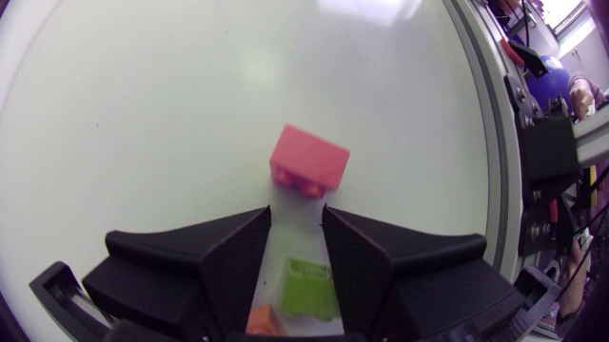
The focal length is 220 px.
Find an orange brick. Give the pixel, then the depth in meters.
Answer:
(264,321), 0.087 meters

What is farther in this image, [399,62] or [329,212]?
[399,62]

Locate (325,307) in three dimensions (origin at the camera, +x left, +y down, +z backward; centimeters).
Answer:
(-1.4, 6.5, -7.5)

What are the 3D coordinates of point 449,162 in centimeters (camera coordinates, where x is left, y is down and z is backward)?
(-11.6, 0.6, -13.2)

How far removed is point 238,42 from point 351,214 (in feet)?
0.445

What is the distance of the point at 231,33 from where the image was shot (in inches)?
5.54

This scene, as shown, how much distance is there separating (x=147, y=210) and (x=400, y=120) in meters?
0.175

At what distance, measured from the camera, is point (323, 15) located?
15.3 centimetres

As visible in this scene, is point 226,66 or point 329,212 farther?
point 226,66

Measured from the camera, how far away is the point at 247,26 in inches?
5.66

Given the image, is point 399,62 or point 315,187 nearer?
point 315,187

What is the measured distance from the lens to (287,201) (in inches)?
4.57

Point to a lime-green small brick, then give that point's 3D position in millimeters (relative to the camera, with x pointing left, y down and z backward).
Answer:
(309, 284), at (-6, 54, -78)

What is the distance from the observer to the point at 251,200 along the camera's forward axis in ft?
0.376

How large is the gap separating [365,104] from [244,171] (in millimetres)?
88

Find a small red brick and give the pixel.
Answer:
[309,162]

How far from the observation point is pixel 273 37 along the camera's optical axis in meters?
0.142

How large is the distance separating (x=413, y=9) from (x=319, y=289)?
0.270 meters

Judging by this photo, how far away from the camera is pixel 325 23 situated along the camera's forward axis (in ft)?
0.495

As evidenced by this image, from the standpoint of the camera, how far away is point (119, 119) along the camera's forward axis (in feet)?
0.386
